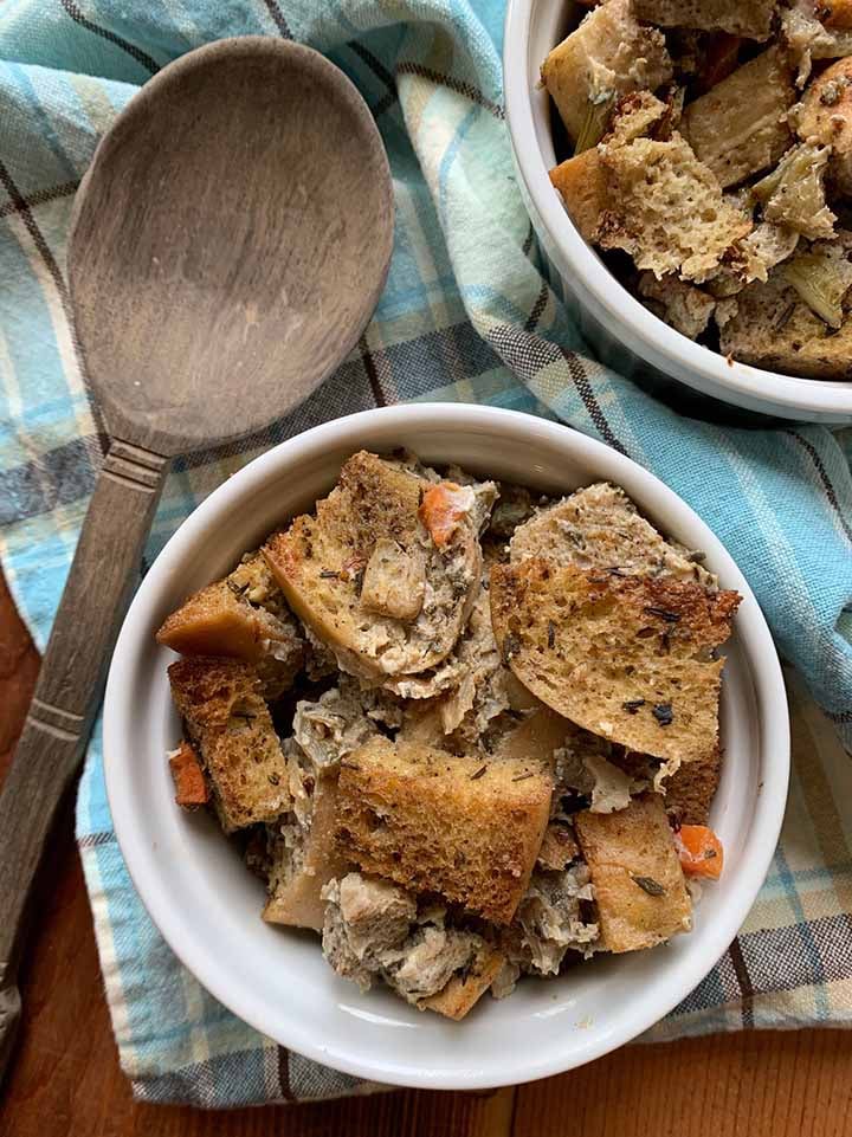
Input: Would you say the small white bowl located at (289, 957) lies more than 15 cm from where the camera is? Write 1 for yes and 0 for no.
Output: 1
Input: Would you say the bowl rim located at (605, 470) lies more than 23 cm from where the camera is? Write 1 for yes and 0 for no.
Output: 1
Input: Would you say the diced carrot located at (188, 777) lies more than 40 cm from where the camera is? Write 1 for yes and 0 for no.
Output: 0
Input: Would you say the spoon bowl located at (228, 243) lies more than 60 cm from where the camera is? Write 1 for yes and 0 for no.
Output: 0
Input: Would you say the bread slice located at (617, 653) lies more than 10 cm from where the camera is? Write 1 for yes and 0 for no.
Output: 1
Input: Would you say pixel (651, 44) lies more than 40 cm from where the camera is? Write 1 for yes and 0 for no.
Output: 0
